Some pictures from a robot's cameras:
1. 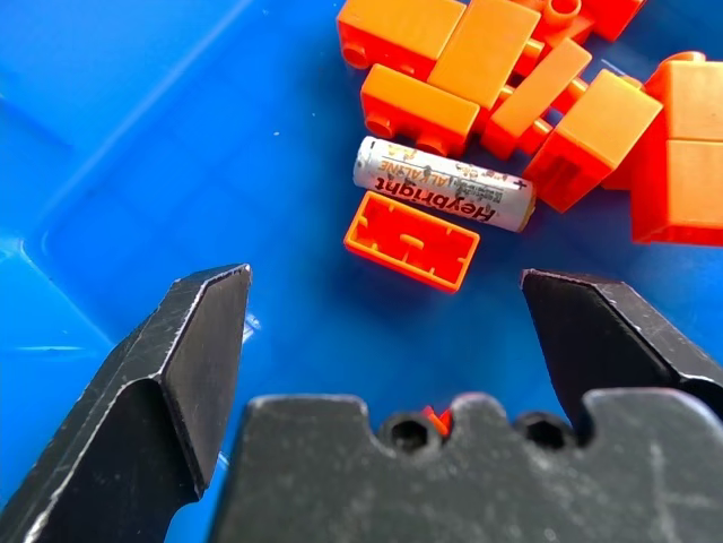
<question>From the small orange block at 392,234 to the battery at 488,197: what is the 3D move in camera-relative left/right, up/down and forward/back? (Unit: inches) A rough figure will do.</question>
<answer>Right 1in, then up 0in, then back 0in</answer>
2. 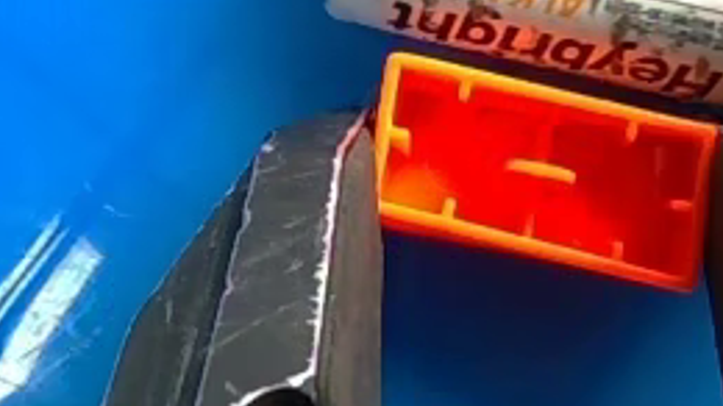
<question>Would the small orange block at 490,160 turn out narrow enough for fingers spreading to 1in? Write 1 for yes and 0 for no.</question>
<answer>1</answer>
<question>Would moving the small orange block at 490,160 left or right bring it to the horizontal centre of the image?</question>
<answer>Left</answer>
